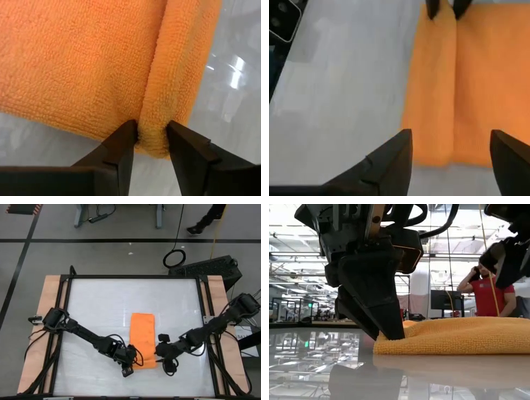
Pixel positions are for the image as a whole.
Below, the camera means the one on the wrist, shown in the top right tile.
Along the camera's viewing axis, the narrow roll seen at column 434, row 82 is 0.188 m out.
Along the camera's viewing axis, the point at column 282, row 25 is 0.254 m out.
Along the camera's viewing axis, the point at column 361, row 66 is 0.232 m out.
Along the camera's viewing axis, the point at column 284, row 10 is 0.255 m out.
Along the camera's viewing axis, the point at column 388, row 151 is 0.080 m out.
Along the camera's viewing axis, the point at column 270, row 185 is 0.216 m out.
